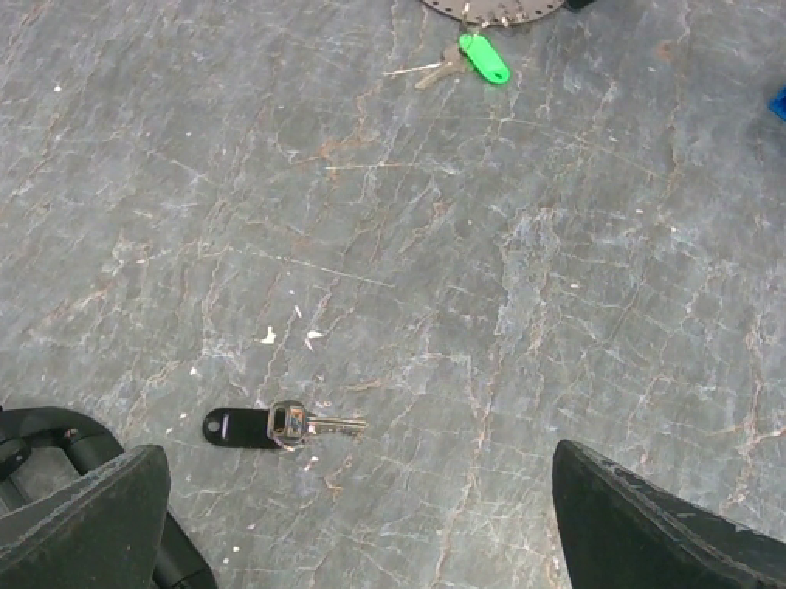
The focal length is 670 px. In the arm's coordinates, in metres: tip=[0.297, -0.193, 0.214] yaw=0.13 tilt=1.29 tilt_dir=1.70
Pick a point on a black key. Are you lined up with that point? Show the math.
Black key: at (264, 425)
Spot straight below the gripper: (359, 570)
Gap right in the image ≈ -0.051 m
Gap up in the image ≈ 0.074 m
Image right, in the arm's axes = (cos(yaw), sin(yaw)) = (cos(0.13), sin(0.13)) = (0.992, 0.130)
Image up, in the arm's axes = (-sin(yaw), cos(yaw)) = (-0.130, 0.992)
Move = gap right × image right + gap up × image up = -0.051 × (0.992, 0.130) + 0.074 × (-0.130, 0.992) = (-0.060, 0.067) m
Goal = tip + move = (0.297, -0.193) + (-0.060, 0.067) = (0.237, -0.126) m
Distance to move = √((-0.060)² + 0.067²) = 0.090 m
Lined up (within 0.02 m)? 0.090 ≥ 0.02, so no
